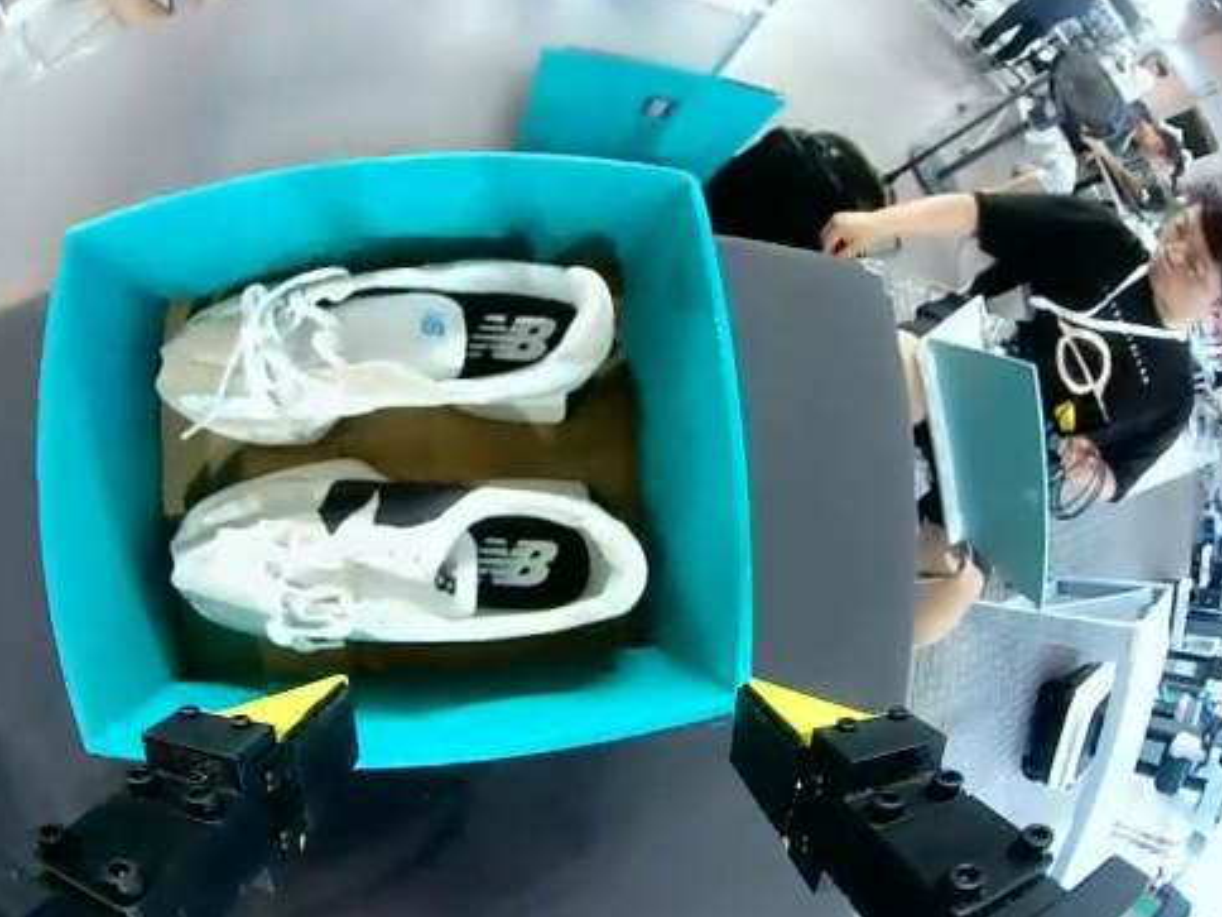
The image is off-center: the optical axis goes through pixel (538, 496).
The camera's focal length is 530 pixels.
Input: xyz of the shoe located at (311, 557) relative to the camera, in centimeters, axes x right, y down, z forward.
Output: (-12.3, 3.2, 25.7)
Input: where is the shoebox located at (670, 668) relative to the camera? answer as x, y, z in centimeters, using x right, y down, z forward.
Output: (7.8, 11.0, 31.8)
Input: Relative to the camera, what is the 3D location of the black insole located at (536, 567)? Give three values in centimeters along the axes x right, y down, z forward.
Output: (-0.6, 4.4, 32.2)
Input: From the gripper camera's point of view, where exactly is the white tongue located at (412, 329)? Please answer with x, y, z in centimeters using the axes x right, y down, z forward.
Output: (-7.5, -9.2, 28.0)
